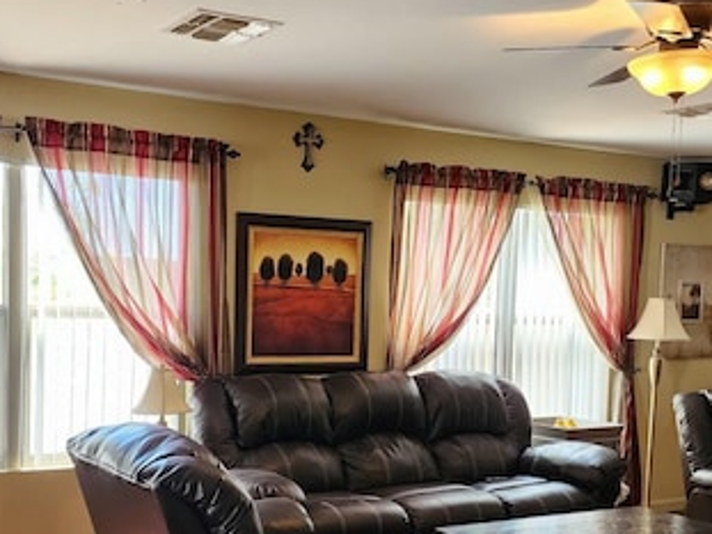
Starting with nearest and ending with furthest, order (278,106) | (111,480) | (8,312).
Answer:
(111,480) < (8,312) < (278,106)

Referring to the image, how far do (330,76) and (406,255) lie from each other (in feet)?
4.85

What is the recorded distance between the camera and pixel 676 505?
7061mm

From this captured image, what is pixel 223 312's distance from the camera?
5105mm

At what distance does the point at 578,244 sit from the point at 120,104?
10.6ft

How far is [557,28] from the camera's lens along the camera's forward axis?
3.81 m

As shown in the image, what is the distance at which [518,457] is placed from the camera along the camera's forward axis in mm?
5465

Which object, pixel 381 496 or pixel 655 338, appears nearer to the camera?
pixel 381 496

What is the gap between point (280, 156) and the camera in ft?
17.8

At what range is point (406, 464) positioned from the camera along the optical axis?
5102 mm

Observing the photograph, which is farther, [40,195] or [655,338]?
[655,338]

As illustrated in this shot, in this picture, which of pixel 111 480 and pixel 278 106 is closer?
pixel 111 480

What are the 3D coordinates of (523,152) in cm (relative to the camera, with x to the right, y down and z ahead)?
(106, -72, 640)

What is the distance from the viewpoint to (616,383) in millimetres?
6782

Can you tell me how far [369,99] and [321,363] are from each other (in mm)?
1480

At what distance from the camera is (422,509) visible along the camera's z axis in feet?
14.7

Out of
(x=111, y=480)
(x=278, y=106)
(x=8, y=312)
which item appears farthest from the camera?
(x=278, y=106)

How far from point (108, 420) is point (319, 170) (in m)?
1.84

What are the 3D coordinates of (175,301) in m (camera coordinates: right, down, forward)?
(-0.94, 0.18, 4.94)

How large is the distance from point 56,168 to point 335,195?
5.43 ft

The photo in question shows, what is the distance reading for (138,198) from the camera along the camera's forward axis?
15.9 ft

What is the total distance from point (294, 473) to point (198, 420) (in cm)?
55

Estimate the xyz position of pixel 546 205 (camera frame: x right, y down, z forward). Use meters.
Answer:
(1.22, -0.39, 6.43)
